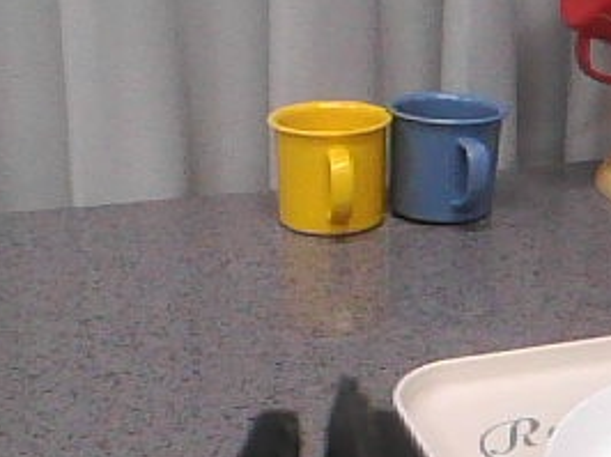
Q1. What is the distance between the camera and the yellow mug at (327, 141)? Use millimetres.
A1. 665

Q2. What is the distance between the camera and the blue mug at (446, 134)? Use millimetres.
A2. 685

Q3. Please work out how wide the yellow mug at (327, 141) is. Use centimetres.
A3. 6.5

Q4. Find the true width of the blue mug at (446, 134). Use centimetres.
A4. 6.7

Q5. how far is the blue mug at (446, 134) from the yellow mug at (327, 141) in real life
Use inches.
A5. 3.0

